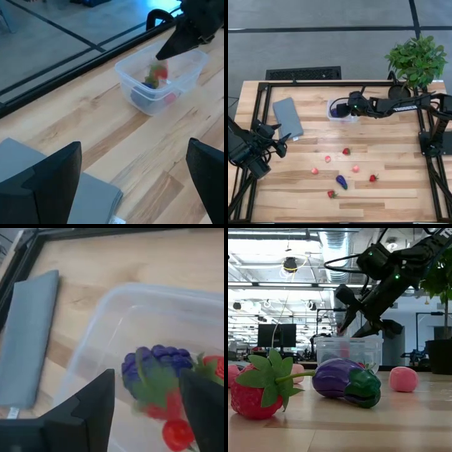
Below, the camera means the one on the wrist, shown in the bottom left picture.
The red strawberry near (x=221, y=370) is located 7.7 cm from the end effector's fingertips.
